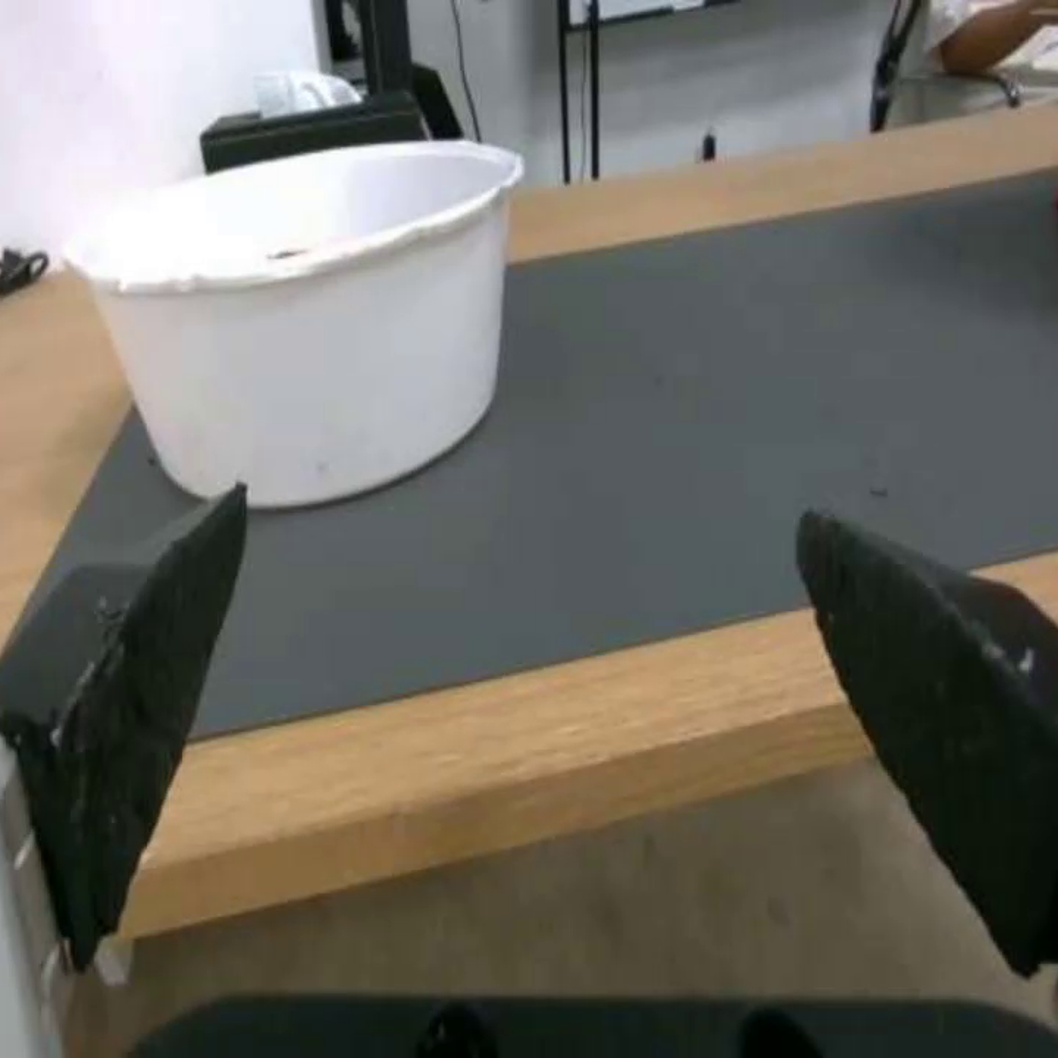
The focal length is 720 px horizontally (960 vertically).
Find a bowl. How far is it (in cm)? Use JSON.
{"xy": [304, 322], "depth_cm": 28.2}
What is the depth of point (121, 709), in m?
0.087
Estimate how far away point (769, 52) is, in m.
2.990
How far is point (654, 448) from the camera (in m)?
0.343
